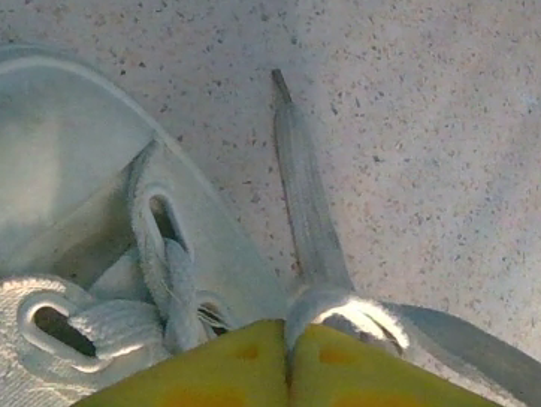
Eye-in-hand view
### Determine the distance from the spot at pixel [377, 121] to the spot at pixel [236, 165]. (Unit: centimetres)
8.5 centimetres

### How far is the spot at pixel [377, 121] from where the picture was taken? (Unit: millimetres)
282 millimetres

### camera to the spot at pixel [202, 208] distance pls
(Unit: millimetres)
168 millimetres

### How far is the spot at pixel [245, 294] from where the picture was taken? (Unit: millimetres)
171 millimetres

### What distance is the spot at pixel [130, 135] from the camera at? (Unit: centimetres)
15.6 centimetres

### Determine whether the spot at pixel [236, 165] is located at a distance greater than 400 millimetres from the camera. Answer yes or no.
No

